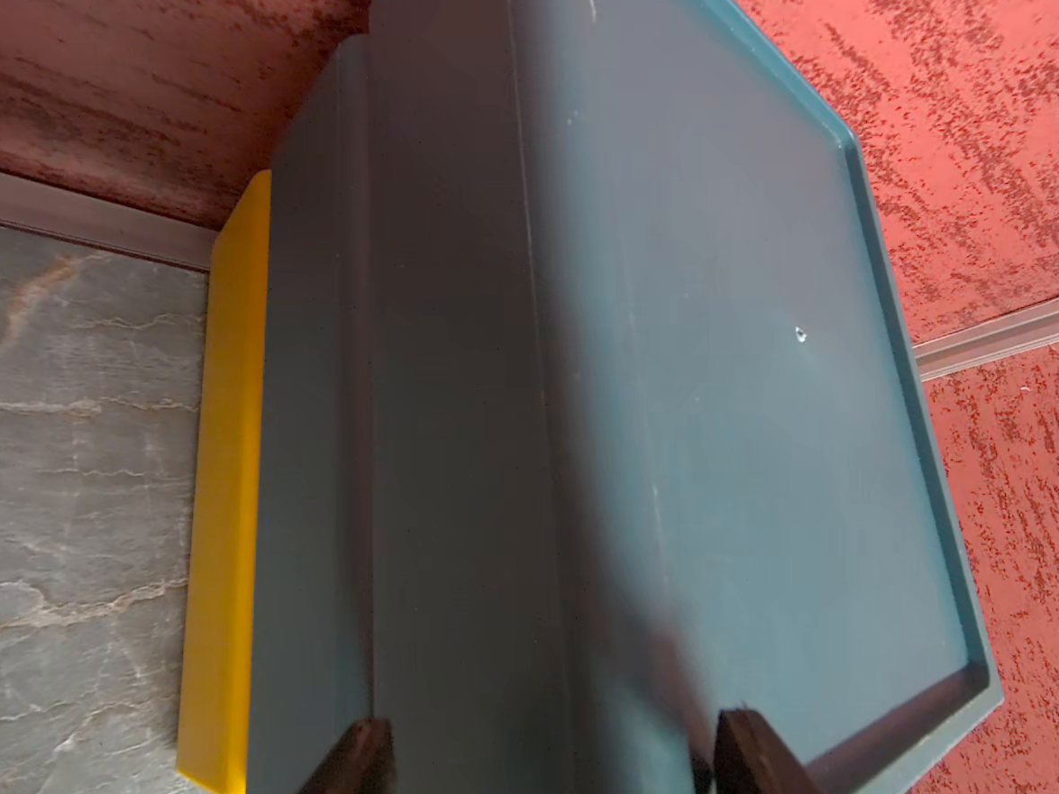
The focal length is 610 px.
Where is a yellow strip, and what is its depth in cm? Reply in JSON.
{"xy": [215, 767], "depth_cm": 18.5}
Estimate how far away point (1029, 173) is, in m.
0.358
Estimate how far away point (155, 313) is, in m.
0.262
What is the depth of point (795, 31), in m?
0.238
